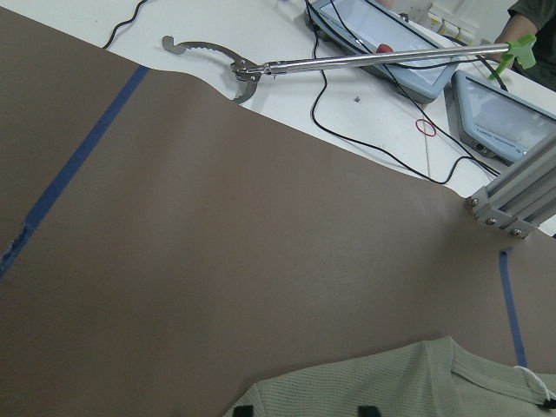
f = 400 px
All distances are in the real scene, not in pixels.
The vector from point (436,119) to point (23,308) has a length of 71.3 centimetres.
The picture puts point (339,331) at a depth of 29.9 centimetres.
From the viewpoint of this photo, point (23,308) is 23.4 centimetres away.
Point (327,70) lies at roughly 71.1 centimetres from the camera.
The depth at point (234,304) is 28.3 centimetres.
